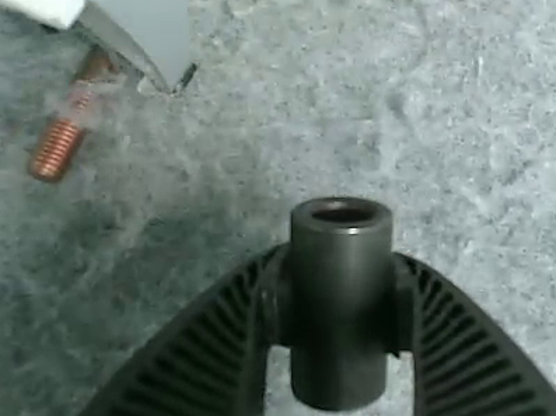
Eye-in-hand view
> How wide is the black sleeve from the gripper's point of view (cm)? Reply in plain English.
It's about 1.9 cm across.
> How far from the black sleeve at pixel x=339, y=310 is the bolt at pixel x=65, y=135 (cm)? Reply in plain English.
~11.0 cm
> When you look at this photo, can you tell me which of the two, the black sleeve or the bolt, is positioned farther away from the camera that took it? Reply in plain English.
It would be the bolt.
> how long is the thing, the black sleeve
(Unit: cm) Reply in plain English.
It's 3.9 cm long.
